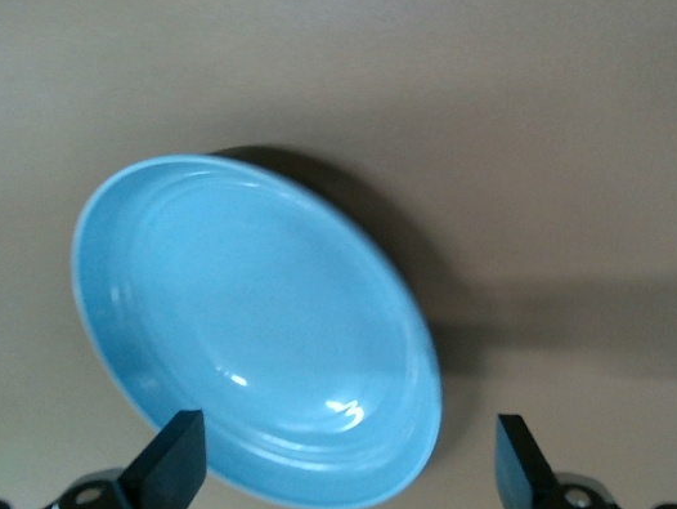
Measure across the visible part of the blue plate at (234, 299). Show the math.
Actual span ≈ 19.1 cm
Edges: (91, 197), (426, 459)
Apparent span = √((426 - 91)² + (459 - 197)²) = 425 px
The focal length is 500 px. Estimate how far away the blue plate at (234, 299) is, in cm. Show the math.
Distance = focal length · actual span / apparent span = 500 · 19.1 / 425 = 22.5 cm
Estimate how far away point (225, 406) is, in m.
0.283
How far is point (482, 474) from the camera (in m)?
0.252
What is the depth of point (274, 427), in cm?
27.7
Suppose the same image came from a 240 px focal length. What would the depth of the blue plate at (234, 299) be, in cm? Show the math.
Distance = focal length · actual span / apparent span = 240 · 19.1 / 425 = 10.8 cm
